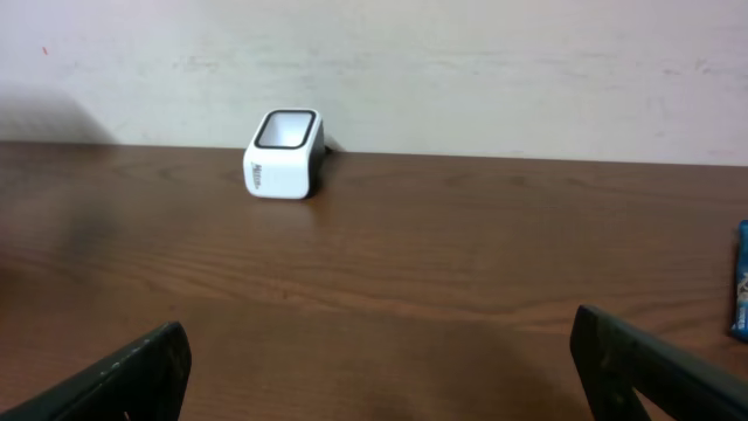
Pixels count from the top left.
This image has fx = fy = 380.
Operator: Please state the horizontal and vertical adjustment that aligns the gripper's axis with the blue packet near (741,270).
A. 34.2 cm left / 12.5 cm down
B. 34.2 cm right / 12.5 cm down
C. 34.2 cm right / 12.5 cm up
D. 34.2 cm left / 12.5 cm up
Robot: B
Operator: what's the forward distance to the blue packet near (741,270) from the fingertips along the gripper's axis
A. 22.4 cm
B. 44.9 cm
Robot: A
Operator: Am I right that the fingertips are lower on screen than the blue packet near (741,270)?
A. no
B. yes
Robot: B
